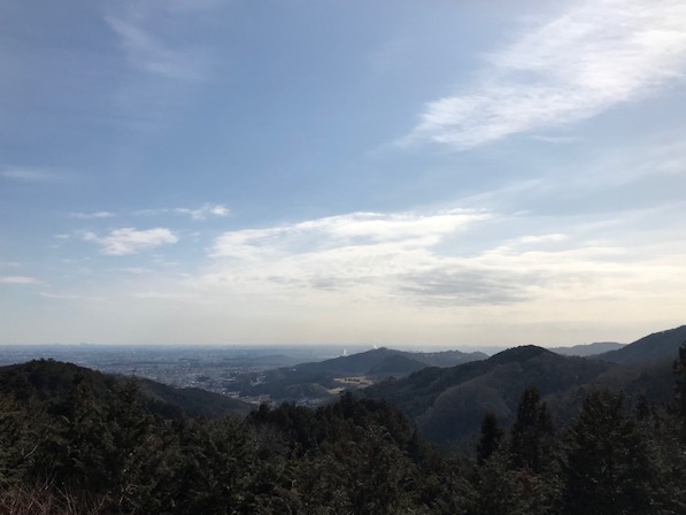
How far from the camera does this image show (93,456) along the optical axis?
1708 cm

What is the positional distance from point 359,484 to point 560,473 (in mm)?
6234

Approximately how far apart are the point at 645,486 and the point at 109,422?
627 inches

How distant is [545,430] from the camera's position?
1694 inches

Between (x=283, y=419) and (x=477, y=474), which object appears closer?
(x=477, y=474)

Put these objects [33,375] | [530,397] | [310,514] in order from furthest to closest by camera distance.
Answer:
[33,375] → [530,397] → [310,514]

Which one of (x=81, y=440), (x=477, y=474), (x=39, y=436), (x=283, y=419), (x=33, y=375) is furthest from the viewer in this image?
(x=33, y=375)

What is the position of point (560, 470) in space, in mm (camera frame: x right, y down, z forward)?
(6328, 6209, 16139)

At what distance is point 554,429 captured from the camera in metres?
45.9

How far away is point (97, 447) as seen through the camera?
57.4 feet

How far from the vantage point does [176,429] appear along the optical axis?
38304 millimetres

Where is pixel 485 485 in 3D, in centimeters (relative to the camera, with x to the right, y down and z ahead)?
(367, 587, 1424)

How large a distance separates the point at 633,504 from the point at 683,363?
79.5 feet

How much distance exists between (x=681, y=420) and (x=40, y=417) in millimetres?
36305

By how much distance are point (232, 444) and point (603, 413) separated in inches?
444

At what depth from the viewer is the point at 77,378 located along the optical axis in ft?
180

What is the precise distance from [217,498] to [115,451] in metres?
3.86

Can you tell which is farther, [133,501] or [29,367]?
[29,367]

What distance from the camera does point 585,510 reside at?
1485 centimetres

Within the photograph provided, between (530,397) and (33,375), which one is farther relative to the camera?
(33,375)

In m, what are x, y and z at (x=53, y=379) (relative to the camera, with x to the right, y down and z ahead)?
(-39.31, 16.60, 74.74)

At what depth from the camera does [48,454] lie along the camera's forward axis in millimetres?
20693

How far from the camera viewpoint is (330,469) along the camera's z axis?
15.2 meters
